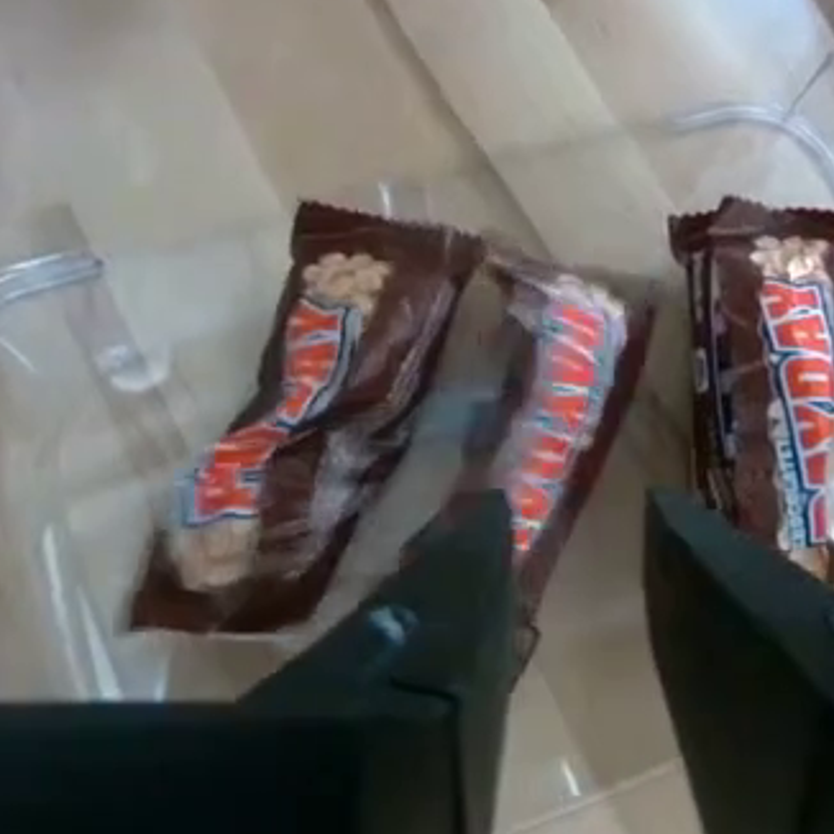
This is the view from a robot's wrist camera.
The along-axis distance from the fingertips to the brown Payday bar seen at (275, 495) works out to 4.3 centimetres.
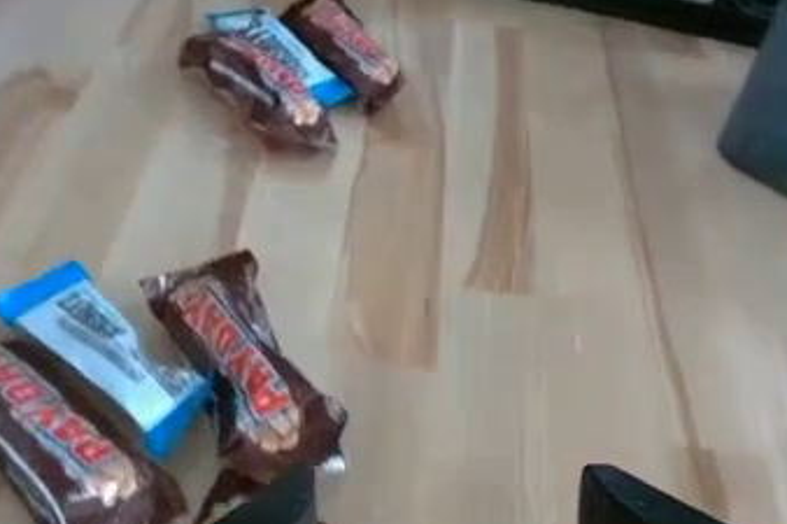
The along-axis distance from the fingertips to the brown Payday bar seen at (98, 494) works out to 9.3 centimetres.
